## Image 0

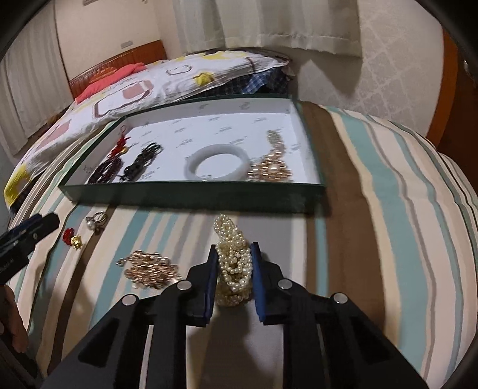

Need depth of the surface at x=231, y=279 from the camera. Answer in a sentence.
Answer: I'd estimate 10.4 cm.
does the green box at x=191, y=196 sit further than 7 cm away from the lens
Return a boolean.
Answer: true
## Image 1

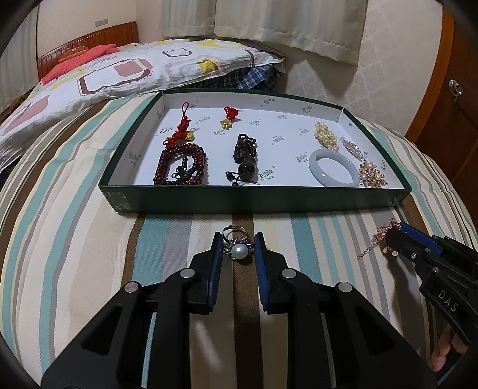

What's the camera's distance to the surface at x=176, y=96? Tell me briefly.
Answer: Somewhere near 25.6 cm.
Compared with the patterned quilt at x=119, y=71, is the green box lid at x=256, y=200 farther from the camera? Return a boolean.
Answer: false
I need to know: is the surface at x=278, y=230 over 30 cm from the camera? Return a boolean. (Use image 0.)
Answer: false
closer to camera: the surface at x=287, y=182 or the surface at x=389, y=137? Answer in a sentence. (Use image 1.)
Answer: The surface at x=287, y=182 is in front.
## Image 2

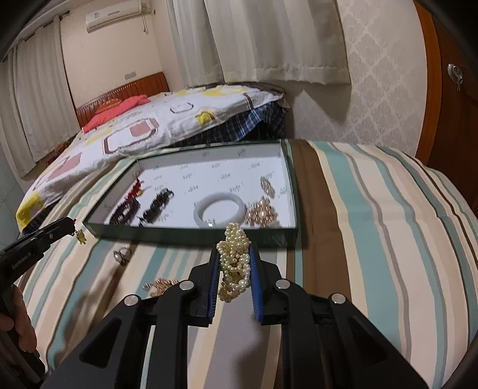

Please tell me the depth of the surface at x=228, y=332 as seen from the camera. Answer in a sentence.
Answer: The depth is 13.5 cm.
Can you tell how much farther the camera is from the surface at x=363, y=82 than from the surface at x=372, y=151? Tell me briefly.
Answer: Roughly 12.1 cm farther from the camera.
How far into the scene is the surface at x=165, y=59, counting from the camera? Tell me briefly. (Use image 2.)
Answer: 181.0 cm or so.
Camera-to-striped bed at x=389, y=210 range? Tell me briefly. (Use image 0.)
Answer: About 13.4 cm.
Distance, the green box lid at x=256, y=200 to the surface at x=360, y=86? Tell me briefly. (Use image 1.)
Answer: Around 86.5 cm, point to point.
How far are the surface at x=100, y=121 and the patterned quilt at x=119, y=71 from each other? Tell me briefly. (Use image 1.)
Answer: About 35.4 cm.
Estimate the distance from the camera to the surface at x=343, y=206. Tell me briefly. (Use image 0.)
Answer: 14.6 cm or so.
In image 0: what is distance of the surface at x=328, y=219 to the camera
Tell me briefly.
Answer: 14.0 cm, roughly.
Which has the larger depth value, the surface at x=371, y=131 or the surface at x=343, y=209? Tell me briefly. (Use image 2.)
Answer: Probably the surface at x=371, y=131.
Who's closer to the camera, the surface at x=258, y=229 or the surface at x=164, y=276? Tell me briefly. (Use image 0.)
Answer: The surface at x=164, y=276, I think.
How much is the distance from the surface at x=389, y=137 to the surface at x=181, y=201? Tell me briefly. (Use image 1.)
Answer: approx 46.1 cm
